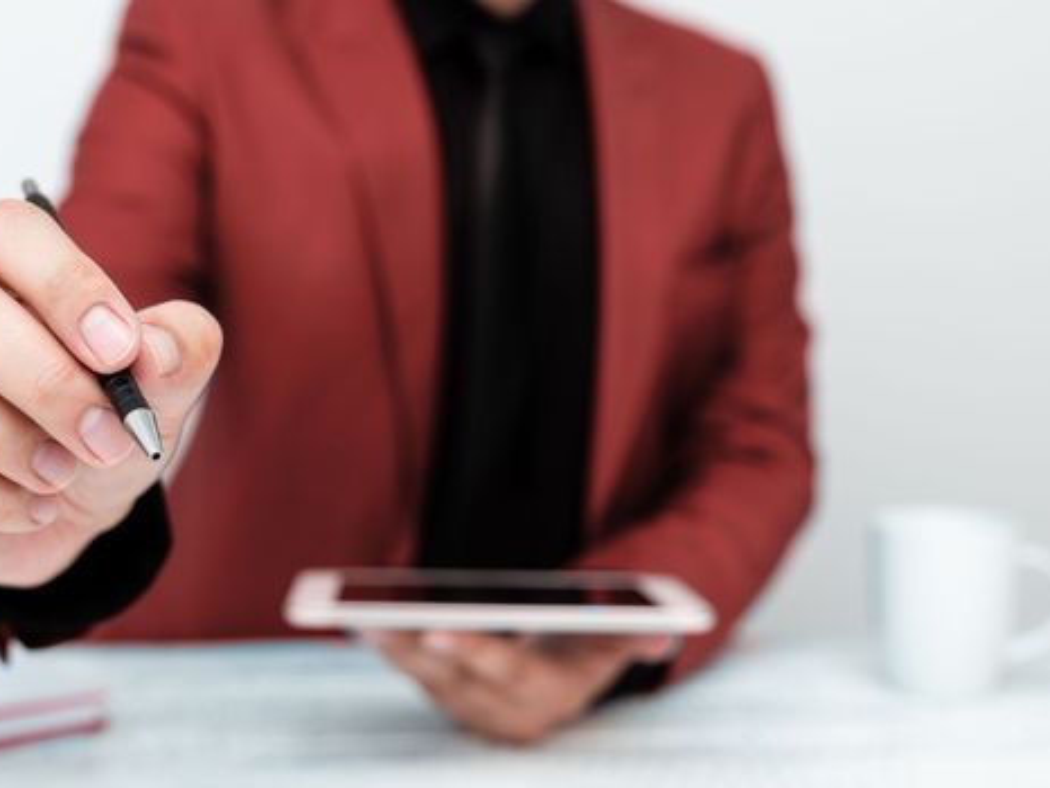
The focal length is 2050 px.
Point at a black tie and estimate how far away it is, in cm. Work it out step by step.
Position in the image: (490, 352)
Opposite edges: (485, 563), (499, 28)
Apparent size = sqrt((499 - 485)^2 + (563 - 28)^2) = 535 px
Actual size ≈ 33.0 cm
Depth = focal length * actual size / apparent size = 2050 * 33.0 / 535 = 126.4 cm
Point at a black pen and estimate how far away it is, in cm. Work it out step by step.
Position in the image: (118, 379)
Opposite edges: (28, 178), (156, 460)
Apparent size = sqrt((156 - 28)^2 + (460 - 178)^2) = 310 px
Actual size ≈ 11.0 cm
Depth = focal length * actual size / apparent size = 2050 * 11.0 / 310 = 72.7 cm
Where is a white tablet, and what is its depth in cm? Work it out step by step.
Position in the image: (494, 602)
Opposite edges: (287, 597), (710, 611)
Apparent size = sqrt((710 - 287)^2 + (611 - 597)^2) = 423 px
Actual size ≈ 20.0 cm
Depth = focal length * actual size / apparent size = 2050 * 20.0 / 423 = 96.9 cm
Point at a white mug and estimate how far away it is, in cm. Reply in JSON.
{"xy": [958, 597], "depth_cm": 108.3}
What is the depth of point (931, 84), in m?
1.69
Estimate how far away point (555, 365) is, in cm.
127.2
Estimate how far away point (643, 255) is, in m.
1.26
